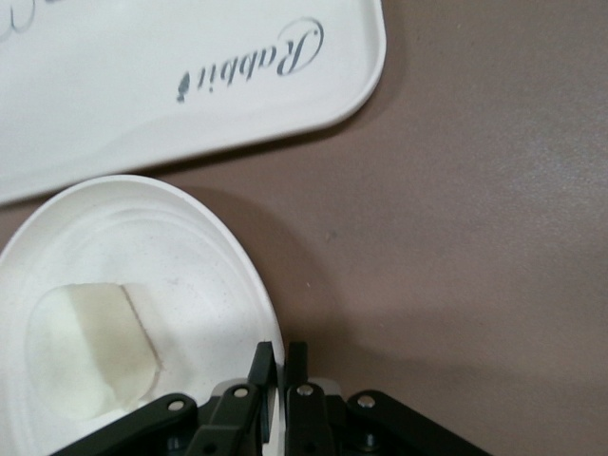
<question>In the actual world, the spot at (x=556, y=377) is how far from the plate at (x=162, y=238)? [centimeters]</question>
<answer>18.5</answer>
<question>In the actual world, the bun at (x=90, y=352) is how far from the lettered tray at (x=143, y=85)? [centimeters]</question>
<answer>14.8</answer>
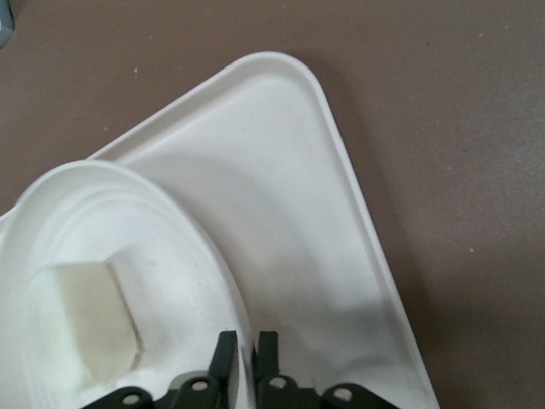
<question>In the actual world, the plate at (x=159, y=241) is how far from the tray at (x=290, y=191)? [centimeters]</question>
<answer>7.4</answer>
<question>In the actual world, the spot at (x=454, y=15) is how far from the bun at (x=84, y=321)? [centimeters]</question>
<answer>21.5</answer>
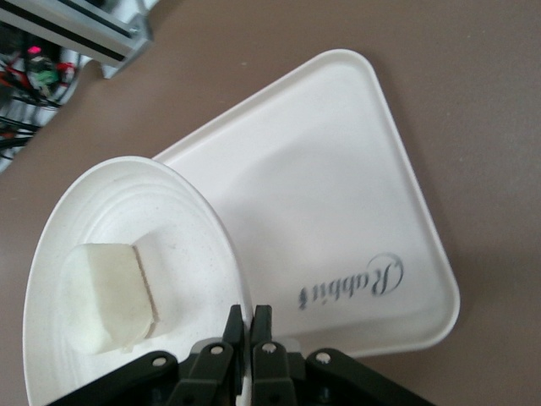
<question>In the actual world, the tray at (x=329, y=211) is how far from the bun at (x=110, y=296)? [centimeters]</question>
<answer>16.5</answer>
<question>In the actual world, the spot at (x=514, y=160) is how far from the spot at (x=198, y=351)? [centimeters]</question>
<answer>21.5</answer>
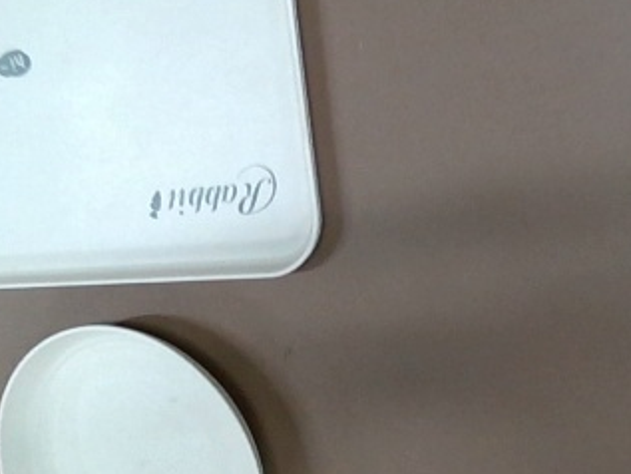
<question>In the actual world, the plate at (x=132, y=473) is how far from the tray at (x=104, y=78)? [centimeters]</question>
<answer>25.0</answer>
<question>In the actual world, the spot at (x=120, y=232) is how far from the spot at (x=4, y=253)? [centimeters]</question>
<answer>9.6</answer>
